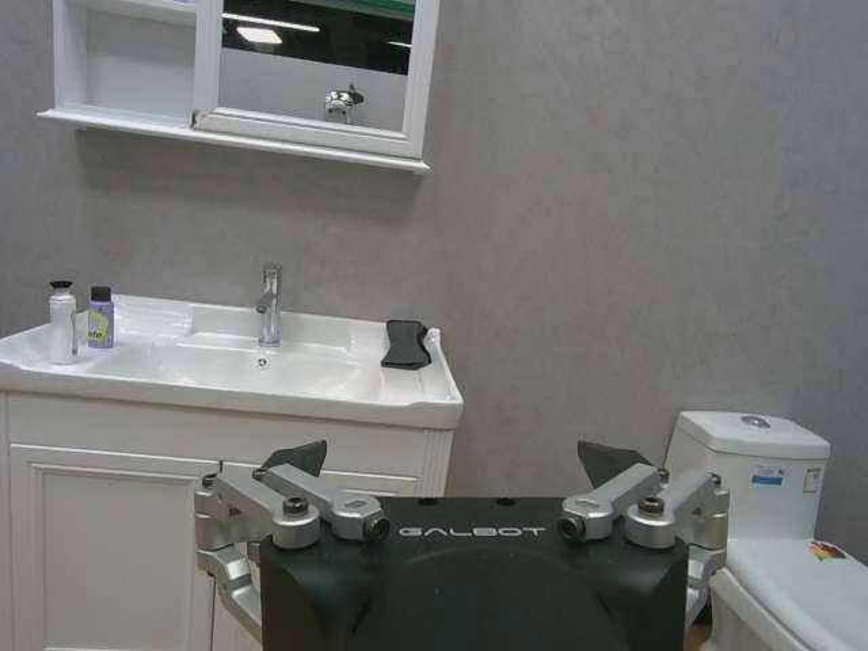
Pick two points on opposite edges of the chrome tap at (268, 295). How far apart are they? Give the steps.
Real size ≈ 19.0 cm
Opposite edges: (267, 346), (269, 263)
Size in the image = sqrt((269 - 267)^2 + (346 - 263)^2) = 83 px
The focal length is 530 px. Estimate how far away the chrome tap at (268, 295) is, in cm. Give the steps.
Distance = focal length * real size / size in the image = 530 * 19.0 / 83 = 121.3 cm
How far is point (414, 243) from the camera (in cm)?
125.2
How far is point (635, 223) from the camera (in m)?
1.274
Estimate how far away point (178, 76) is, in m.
1.144
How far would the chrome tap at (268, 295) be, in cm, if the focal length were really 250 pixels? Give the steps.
Distance = focal length * real size / size in the image = 250 * 19.0 / 83 = 57.2 cm
